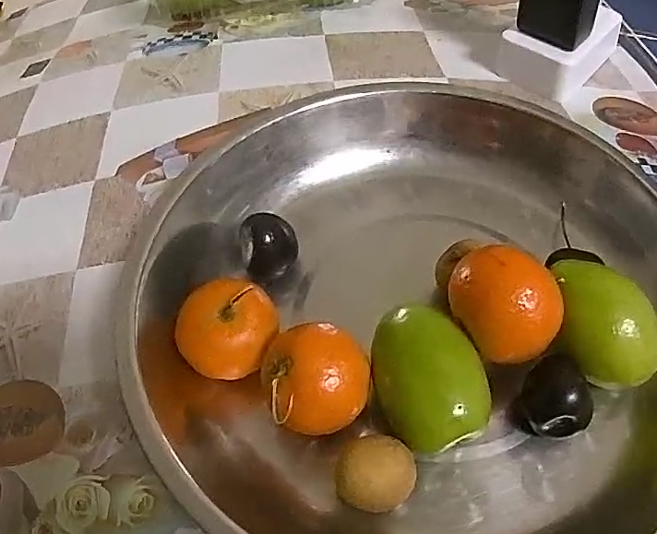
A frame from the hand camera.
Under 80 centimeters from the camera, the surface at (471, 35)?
yes

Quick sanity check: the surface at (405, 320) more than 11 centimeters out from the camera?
yes

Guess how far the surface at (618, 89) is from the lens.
The depth is 33.2 centimeters.

